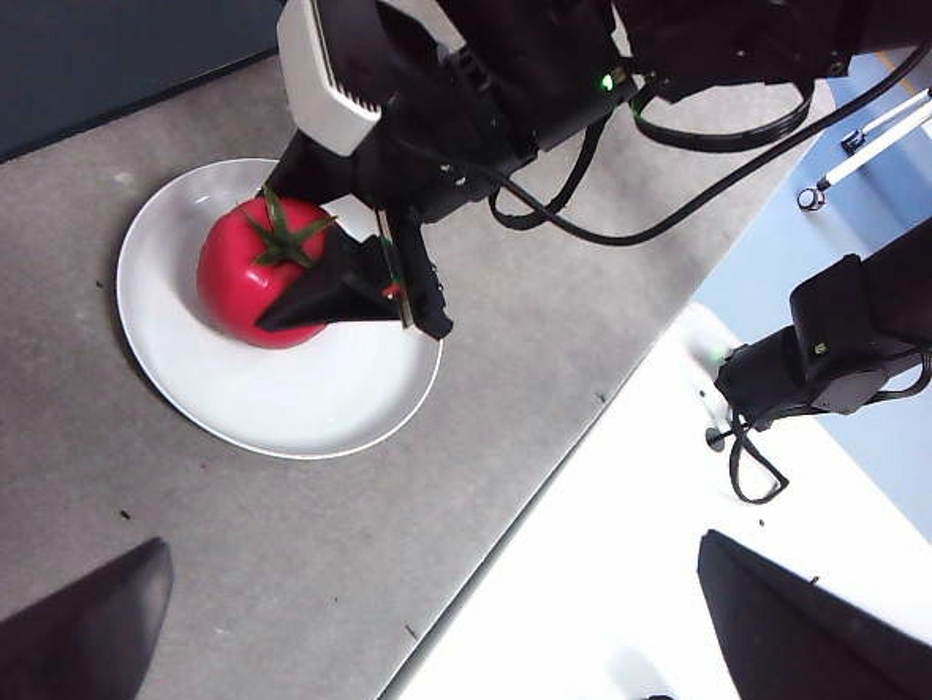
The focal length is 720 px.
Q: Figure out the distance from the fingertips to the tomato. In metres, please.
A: 0.272
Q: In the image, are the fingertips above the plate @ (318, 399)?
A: no
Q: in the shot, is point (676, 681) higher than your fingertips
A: no
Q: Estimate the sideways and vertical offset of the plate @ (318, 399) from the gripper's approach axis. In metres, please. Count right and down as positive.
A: (-0.069, 0.083)
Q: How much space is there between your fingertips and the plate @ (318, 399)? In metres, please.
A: 0.296
